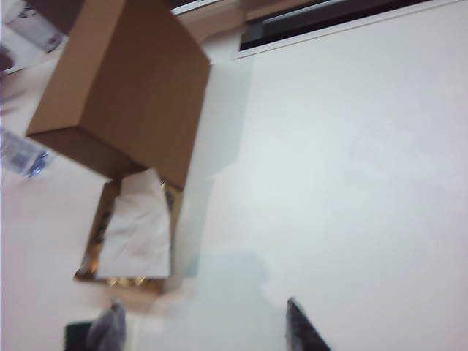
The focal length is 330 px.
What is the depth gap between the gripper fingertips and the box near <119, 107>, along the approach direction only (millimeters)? Roughly 287mm ahead of the tips.
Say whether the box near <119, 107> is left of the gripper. Yes.
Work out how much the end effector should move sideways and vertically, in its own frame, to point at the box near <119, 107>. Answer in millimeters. Move the gripper 128mm left and 48mm down.
